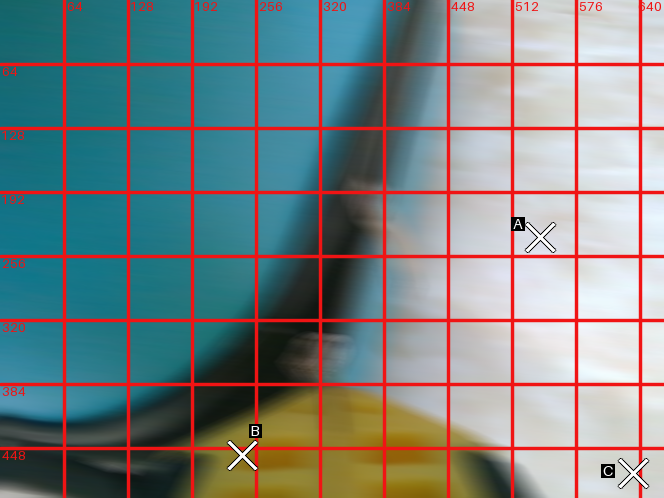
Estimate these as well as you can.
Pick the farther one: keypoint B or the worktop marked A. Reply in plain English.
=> Probably the worktop marked A.
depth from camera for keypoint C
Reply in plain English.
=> About 15.3 centimeters from the camera.
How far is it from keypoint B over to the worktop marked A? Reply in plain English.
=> Just about 20.4 centimeters.
